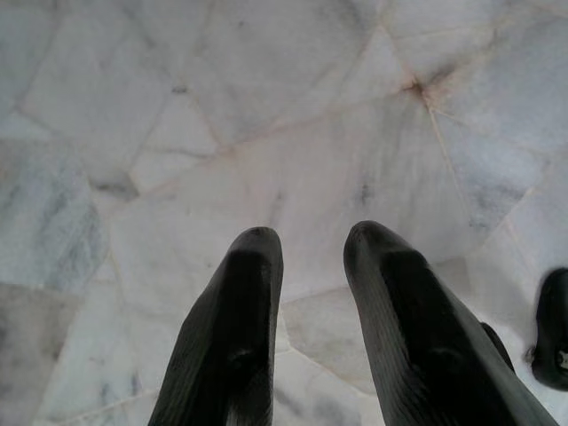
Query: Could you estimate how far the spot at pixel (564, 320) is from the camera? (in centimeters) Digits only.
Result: 59.5
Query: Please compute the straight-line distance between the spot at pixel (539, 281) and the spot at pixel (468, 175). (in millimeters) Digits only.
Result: 218
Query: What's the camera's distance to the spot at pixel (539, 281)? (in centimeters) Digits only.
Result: 61.2
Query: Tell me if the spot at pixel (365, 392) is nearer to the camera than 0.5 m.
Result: Nope.
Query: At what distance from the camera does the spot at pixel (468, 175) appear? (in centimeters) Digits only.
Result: 63.8
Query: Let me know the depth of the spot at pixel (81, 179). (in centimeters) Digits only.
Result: 81.1
